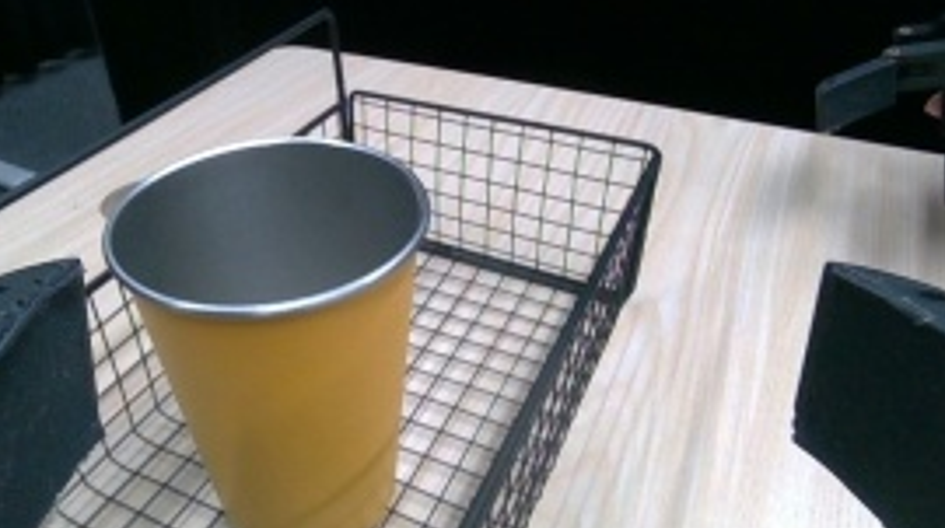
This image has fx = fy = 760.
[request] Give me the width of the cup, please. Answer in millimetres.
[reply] About 70 mm across.
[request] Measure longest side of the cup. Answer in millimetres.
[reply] It's 120 mm long.
